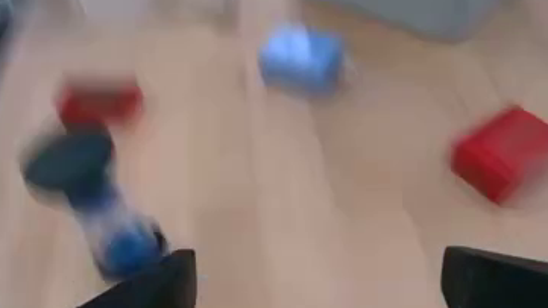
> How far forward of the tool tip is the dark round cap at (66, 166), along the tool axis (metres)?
0.137 m
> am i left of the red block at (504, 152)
yes
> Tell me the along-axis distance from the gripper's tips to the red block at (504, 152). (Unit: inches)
7.9 in
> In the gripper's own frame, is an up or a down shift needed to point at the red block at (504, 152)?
down
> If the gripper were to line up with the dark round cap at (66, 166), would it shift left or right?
left
